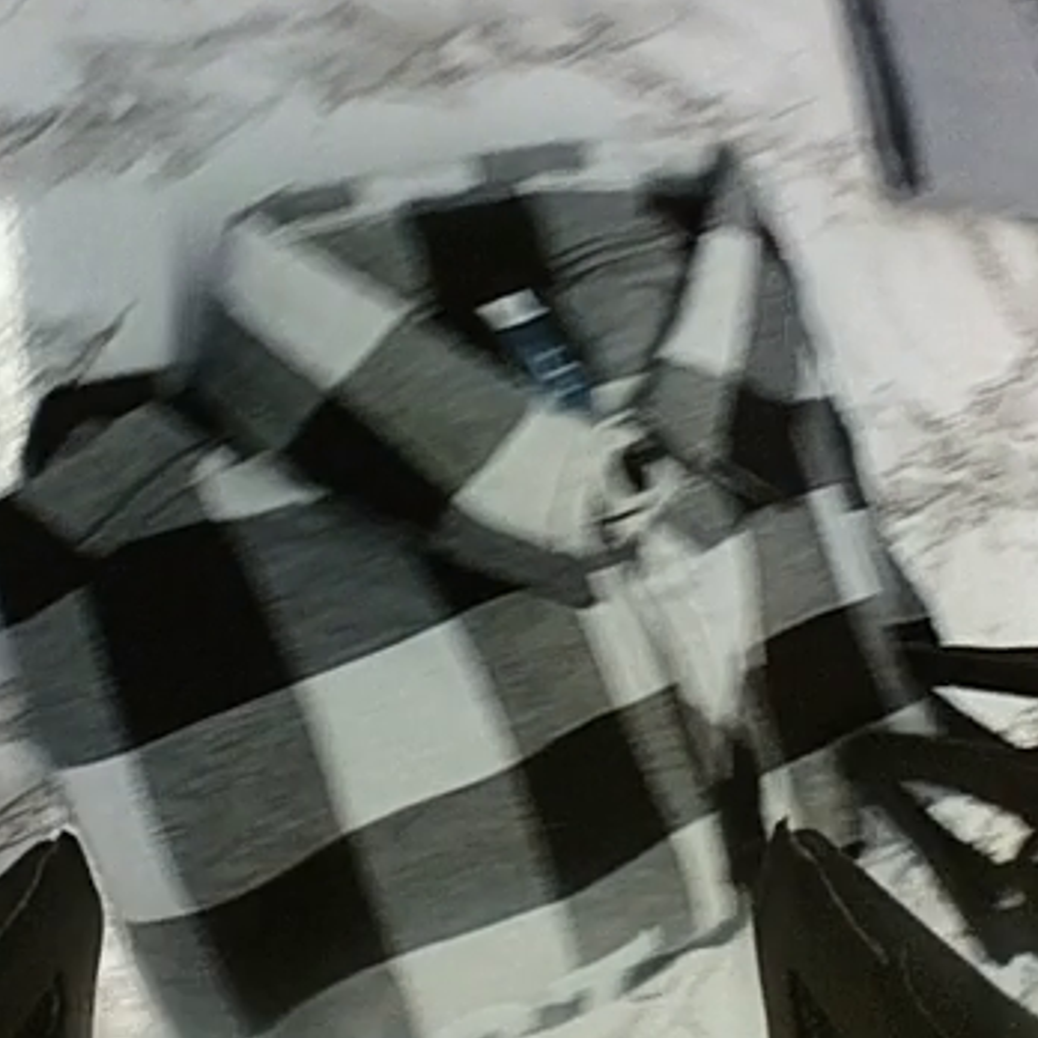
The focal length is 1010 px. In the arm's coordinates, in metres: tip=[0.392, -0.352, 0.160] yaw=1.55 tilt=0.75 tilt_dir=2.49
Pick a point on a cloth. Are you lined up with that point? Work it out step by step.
Cloth: pixel (410, 654)
Going straight down, the gripper lands at: (178, 730)
Error right in the picture: about 0.050 m
Error up in the picture: about 0.013 m
Picture right, in the arm's axes = (cos(yaw), sin(yaw)) = (cos(1.55), sin(1.55)) = (0.021, 1.000)
Picture up, in the arm's axes = (-sin(yaw), cos(yaw)) = (-1.000, 0.021)
Move = error right * picture right + error up * picture up = 0.050 * (0.021, 1.000) + 0.013 * (-1.000, 0.021) = (-0.012, 0.050) m
Target = tip + move = (0.392, -0.352) + (-0.012, 0.050) = (0.380, -0.302) m
Length of the move = sqrt((-0.012)^2 + 0.050^2) = 0.051 m
Lined up (within 0.02 m)? 0.051 >= 0.02, so no
